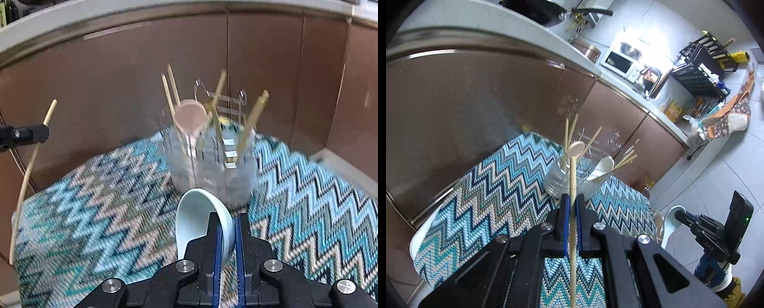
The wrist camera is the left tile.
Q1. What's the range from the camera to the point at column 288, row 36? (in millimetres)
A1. 604 mm

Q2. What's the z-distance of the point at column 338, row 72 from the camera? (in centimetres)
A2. 80.3 cm

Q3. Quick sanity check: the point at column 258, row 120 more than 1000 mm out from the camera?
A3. No

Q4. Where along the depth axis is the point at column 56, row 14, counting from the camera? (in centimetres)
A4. 33.5 cm

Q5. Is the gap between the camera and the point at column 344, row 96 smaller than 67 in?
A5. Yes

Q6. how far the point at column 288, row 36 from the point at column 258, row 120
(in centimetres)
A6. 29.0 cm

